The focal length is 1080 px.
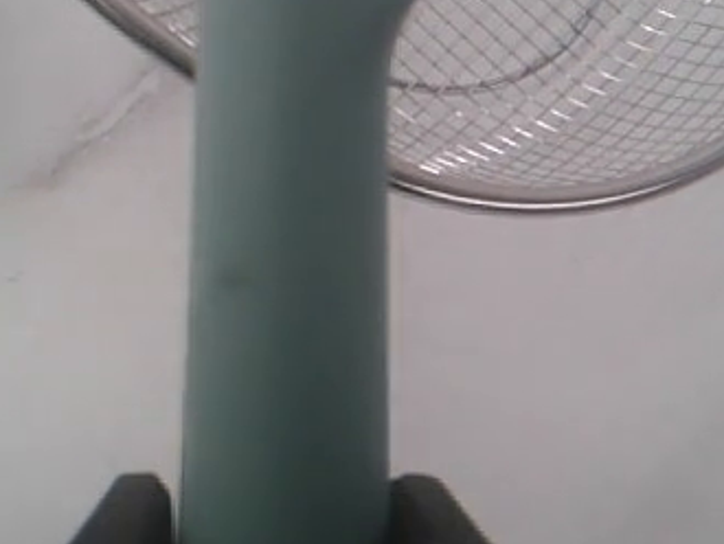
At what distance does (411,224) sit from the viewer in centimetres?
31.2

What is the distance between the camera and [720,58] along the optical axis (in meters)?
0.292

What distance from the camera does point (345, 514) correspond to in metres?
0.102

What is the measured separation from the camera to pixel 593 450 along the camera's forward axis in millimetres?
313

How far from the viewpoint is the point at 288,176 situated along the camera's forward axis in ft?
0.331

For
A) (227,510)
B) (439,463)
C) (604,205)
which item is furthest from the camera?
(439,463)

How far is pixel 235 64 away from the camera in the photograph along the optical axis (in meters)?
0.103

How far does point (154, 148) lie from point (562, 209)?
4.53 inches

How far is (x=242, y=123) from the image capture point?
4.01 inches

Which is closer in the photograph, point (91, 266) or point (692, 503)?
point (91, 266)

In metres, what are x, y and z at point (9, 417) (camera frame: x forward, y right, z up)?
(0.282, -0.094, -0.039)

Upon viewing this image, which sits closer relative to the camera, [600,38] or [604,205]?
[604,205]

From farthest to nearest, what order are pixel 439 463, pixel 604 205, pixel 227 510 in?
1. pixel 439 463
2. pixel 604 205
3. pixel 227 510

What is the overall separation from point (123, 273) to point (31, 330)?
1.15 inches

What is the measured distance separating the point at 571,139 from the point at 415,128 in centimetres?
4.5

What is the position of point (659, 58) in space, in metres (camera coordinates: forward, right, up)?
(0.319, 0.084, 0.061)

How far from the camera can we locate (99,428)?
0.287 meters

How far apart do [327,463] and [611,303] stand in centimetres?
23.1

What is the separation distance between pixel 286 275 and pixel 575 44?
0.795 ft

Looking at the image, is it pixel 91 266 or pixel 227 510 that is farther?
pixel 91 266

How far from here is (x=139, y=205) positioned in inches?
11.68

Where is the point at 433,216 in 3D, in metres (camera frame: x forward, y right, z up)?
(0.313, 0.020, 0.016)

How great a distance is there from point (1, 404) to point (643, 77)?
199 mm
